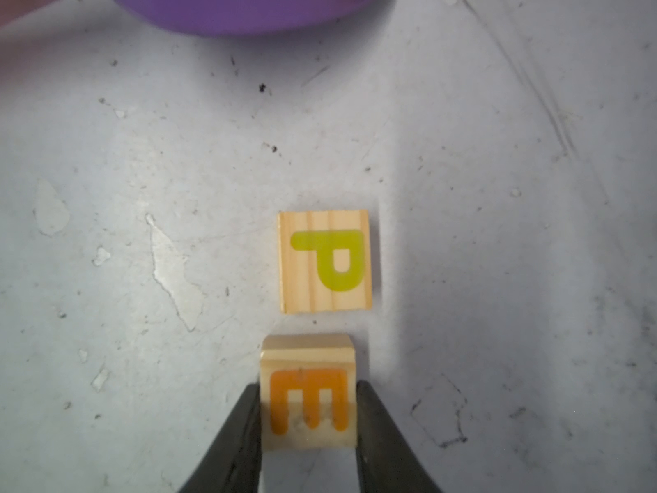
Operator: Say the smooth purple trowel blade @ (212, 17) is blown leftward. Does it drift toward the middle or the edge of the image?
A. the middle
B. the edge
Robot: B. the edge
Operator: Going by the picture, should the smooth purple trowel blade @ (212, 17) be shifted right or left to make it less off-centre?
A. left
B. right
Robot: B. right
